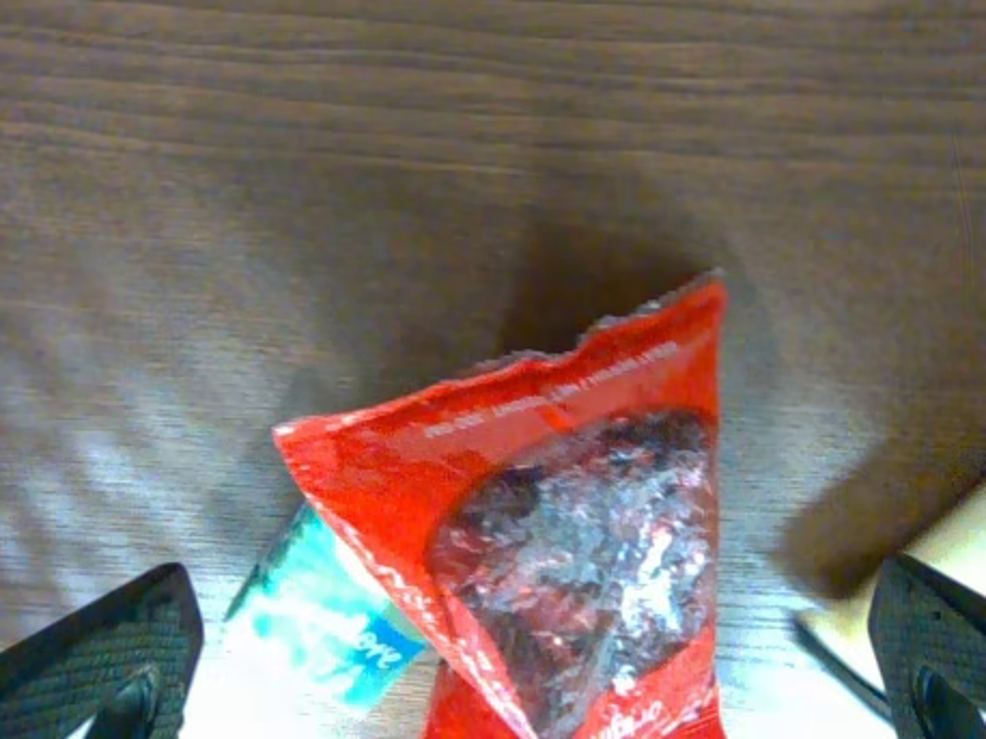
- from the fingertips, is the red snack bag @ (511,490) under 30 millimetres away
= no
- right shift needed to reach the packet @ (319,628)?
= no
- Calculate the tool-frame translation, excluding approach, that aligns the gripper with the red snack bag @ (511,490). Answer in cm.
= left by 0.6, down by 2.3
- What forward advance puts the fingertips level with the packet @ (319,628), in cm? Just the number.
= 7.4
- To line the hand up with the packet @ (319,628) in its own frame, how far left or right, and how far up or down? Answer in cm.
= left by 6.3, down by 8.7
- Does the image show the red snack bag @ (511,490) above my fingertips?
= yes
